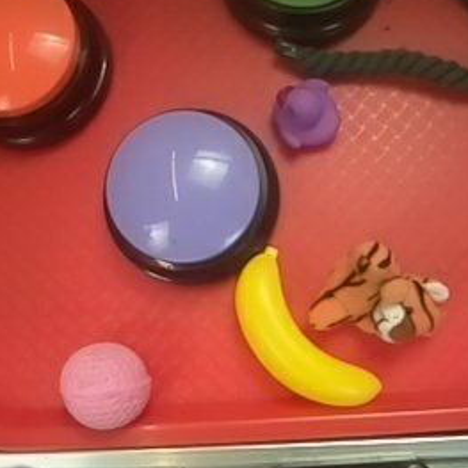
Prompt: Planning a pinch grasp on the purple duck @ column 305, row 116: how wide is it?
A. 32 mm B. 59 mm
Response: A.

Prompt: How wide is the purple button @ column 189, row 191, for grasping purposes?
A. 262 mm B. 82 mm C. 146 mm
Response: B.

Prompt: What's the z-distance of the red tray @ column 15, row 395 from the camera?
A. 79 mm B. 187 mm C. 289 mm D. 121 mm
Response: C.

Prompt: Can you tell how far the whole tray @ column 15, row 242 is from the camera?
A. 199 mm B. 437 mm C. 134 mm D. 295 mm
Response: D.

